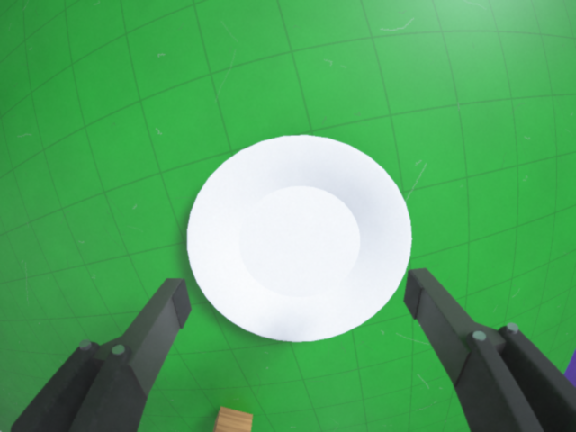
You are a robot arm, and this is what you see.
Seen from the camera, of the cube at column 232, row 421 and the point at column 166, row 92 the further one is the cube at column 232, row 421.
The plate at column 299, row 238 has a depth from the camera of 0.198 meters.
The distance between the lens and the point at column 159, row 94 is 0.172 meters.
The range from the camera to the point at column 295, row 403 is 0.261 meters.
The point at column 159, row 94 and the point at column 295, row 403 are 0.301 meters apart.
